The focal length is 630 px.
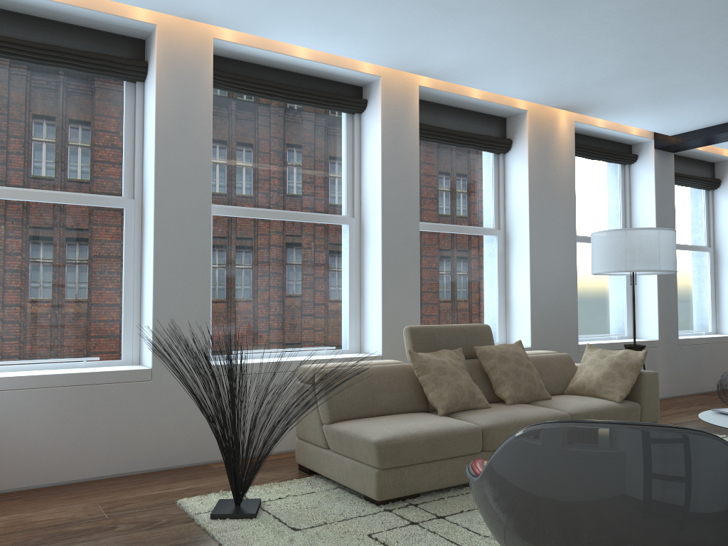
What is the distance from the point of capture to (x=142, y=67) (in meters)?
4.44

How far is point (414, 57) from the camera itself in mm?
4870

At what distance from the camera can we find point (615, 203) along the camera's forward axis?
7501 millimetres

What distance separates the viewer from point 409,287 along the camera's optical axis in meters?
5.35

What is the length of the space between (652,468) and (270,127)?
14.1ft

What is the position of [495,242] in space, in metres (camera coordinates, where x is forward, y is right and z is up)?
(6.37, 1.33, 0.31)

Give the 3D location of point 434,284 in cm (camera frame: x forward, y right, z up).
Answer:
(592, 66, -11)

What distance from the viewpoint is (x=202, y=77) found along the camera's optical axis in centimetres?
445

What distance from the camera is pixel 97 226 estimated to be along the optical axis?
14.3 ft

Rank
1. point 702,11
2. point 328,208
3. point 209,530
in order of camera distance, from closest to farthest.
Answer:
1. point 209,530
2. point 702,11
3. point 328,208

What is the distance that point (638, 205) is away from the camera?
7494 mm

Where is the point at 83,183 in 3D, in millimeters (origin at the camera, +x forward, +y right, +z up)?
(4346, -1933, 620)

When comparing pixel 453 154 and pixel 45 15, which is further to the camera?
pixel 453 154

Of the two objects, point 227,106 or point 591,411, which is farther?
point 227,106

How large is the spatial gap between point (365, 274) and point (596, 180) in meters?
3.47

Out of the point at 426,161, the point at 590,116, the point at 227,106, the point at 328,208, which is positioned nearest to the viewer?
the point at 227,106

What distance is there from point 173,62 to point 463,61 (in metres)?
2.18

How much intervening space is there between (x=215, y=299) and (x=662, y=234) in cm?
368

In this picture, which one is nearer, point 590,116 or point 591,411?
point 591,411

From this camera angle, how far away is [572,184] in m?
6.53

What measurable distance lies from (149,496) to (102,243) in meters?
1.76

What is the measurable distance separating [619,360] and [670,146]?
11.9 ft

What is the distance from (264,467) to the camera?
4.25 meters
